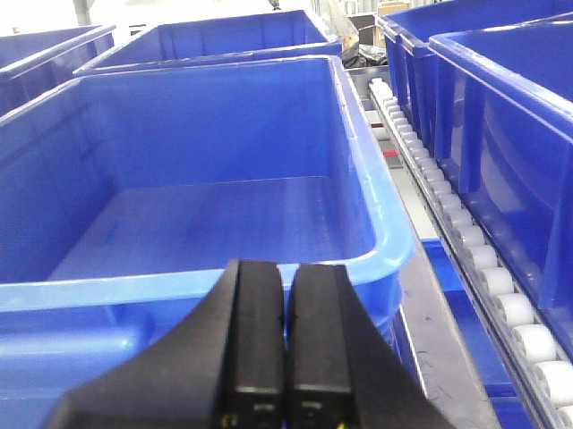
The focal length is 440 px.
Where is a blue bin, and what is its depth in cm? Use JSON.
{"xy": [277, 35], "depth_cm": 100.1}
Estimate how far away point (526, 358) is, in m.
0.337
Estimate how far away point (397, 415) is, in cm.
6.7
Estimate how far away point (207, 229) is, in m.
0.510
